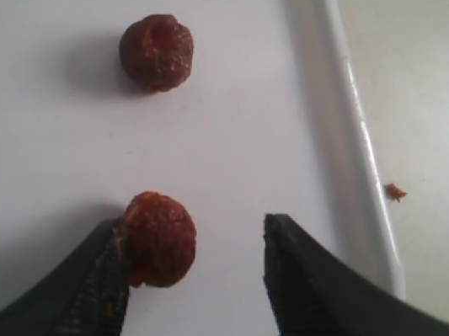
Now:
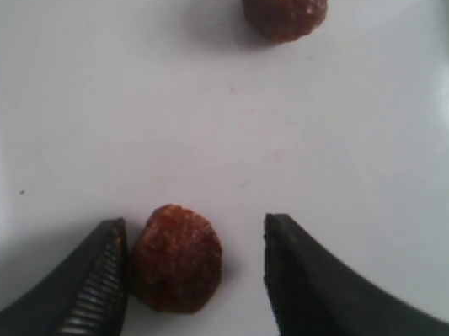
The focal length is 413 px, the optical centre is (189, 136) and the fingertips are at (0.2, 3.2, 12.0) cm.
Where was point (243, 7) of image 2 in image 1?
[121, 60]
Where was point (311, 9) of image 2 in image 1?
[174, 67]
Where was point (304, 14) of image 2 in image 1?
[169, 71]
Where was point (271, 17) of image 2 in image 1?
[141, 71]
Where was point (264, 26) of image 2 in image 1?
[138, 79]
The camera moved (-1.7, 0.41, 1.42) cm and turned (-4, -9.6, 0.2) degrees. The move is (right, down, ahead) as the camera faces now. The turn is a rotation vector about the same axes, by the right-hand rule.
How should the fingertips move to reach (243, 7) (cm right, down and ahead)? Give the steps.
In image 1: (121, 60)
Lens distortion: small
Corrected for the turn = (121, 60) rotated by (4, 9.6, -0.2) degrees = (190, 31)
Parallax in x = 190 - 243 = -53 px
Pixels from centre = 190 - 189 = 1 px
Depth = (focal length · move right - pixels from centre · move ahead) / parallax = (413 · (-1.7) - 1 · 1.42) / (-53) = (-702.1 - 1.42) / (-53) = -703.52 / (-53) = 13.3 cm
Right of the camera = (x - centre x) · depth / focal length = (243 - 189) · 13.3 / 413 = 1.7 cm
Down from the camera = (y - centre y) · depth / focal length = (7 - 136) · 13.3 / 413 = -4.2 cm
Offset = (right, down, depth) - fingertips = (1.7, -4.2, 13.3) - (0.2, 3.2, 12.0) = (1.5, -7.4, 1.3) cm
Is that point where the fingertips would close? no
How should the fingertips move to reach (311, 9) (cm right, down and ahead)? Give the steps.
In image 1: (174, 67)
Lens distortion: small
Corrected for the turn = (174, 67) rotated by (4, 9.6, -0.2) degrees = (244, 36)
Parallax in x = 244 - 311 = -67 px
Pixels from centre = 244 - 189 = 55 px
Depth = (focal length · move right - pixels from centre · move ahead) / parallax = (413 · (-1.7) - 55 · 1.42) / (-67) = (-702.1 - 78.1) / (-67) = -780.2 / (-67) = 11.6 cm
Right of the camera = (x - centre x) · depth / focal length = (311 - 189) · 11.6 / 413 = 3.4 cm
Down from the camera = (y - centre y) · depth / focal length = (9 - 136) · 11.6 / 413 = -3.6 cm
Offset = (right, down, depth) - fingertips = (3.4, -3.6, 11.6) - (0.2, 3.2, 12.0) = (3.2, -6.8, -0.4) cm
Is that point where the fingertips would close? no
